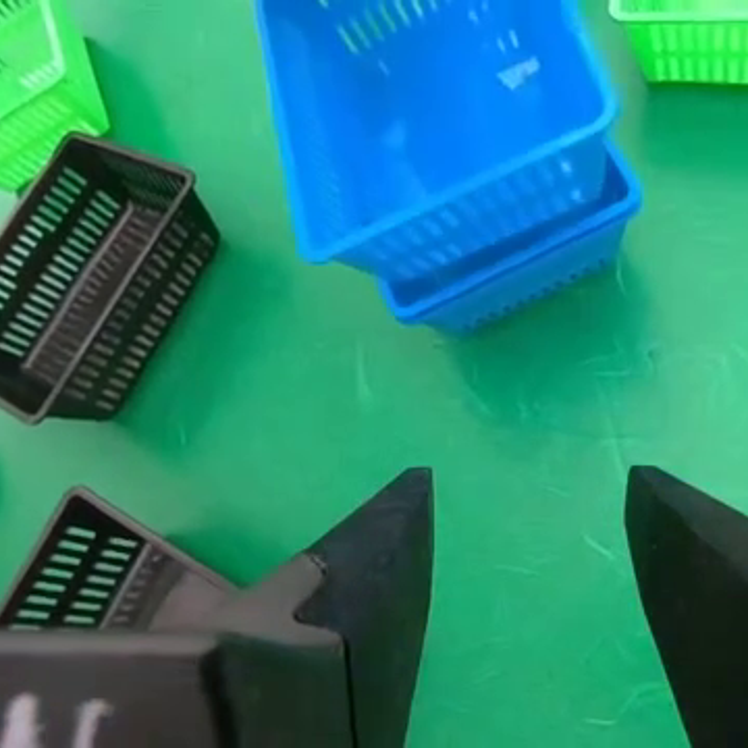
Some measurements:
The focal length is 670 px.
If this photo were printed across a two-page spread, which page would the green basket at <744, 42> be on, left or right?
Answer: right
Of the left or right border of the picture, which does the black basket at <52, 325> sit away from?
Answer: right
